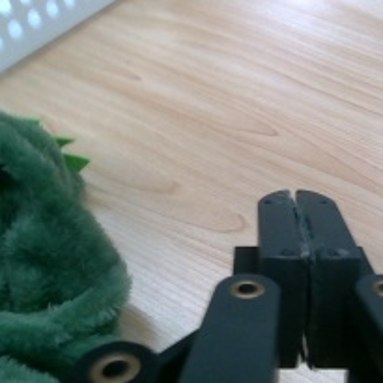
Q: What is the true 3D distance from the point at column 337, row 273 to the point at column 271, row 279?
A: 1.3 cm.
Q: The point at column 8, row 350 is how far from the camera?
A: 10.8 cm.
Q: What's the camera depth reading for the point at column 290, row 2?
A: 31.6 cm.
Q: How far away from the viewer does the point at column 337, row 273 sit?
A: 7.5 cm.
Q: Work out which of the point at column 157, row 102 and the point at column 271, row 279 is closer to the camera.
A: The point at column 271, row 279.
